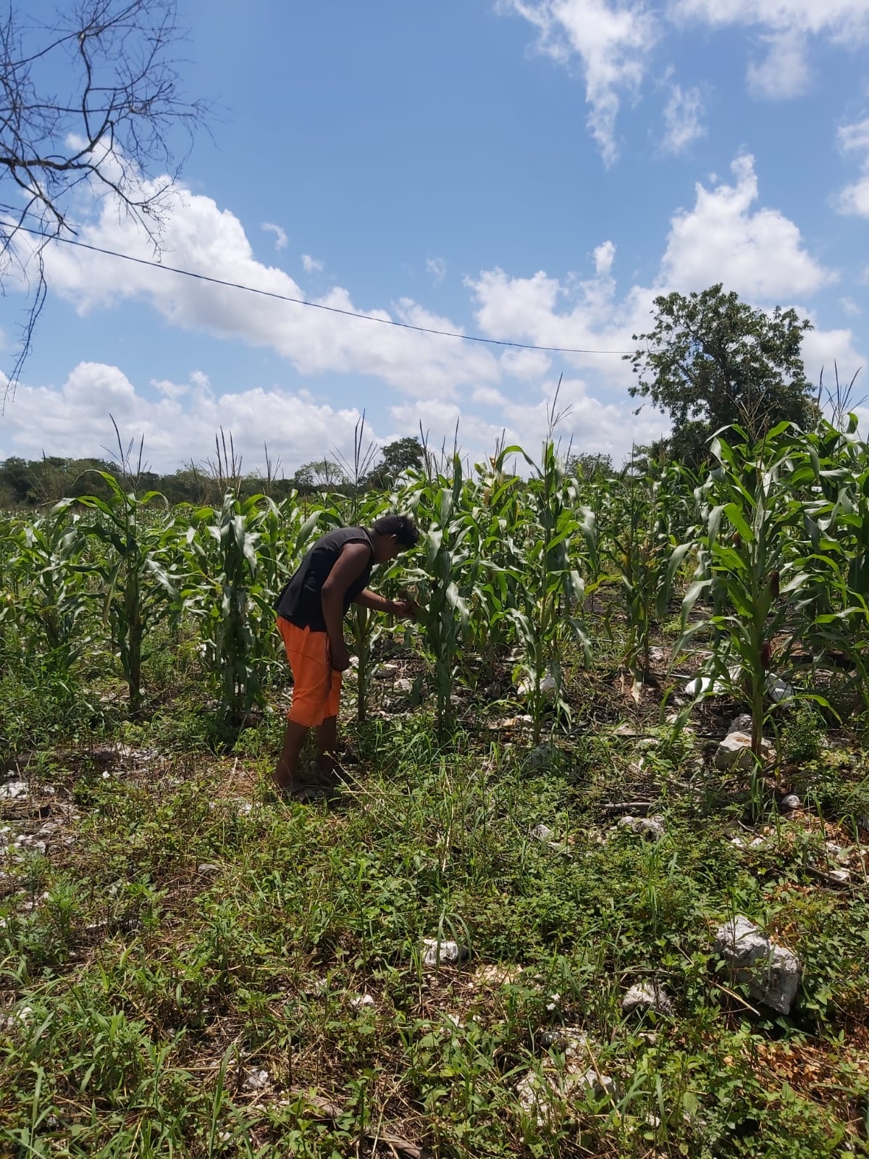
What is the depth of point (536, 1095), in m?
1.988
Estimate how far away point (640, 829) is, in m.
3.273
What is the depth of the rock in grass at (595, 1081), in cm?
202.0
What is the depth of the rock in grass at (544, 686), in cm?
462.3
